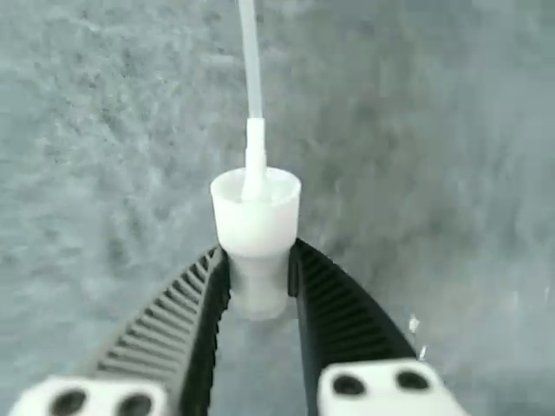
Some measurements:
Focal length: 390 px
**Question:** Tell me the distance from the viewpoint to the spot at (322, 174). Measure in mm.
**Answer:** 166 mm

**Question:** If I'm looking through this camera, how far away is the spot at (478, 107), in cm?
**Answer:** 16.5 cm

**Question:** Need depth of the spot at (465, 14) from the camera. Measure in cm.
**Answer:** 16.0 cm

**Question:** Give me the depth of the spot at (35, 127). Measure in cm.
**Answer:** 15.9 cm

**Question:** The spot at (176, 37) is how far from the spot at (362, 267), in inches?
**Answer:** 4.8 in

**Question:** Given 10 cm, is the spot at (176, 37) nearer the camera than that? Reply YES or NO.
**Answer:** NO

